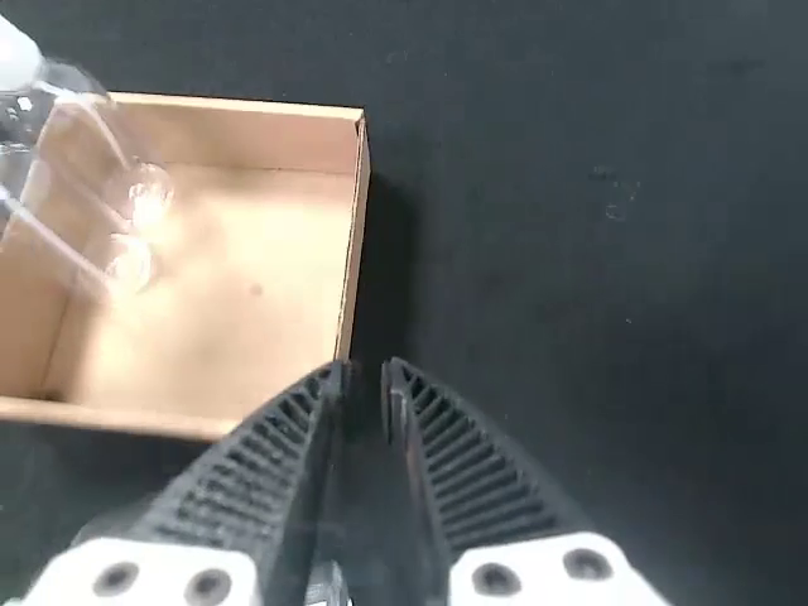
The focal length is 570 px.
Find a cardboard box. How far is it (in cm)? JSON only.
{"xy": [245, 309], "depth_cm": 28.8}
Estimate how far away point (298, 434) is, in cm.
10.9
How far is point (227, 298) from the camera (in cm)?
29.0
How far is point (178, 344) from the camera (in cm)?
28.5
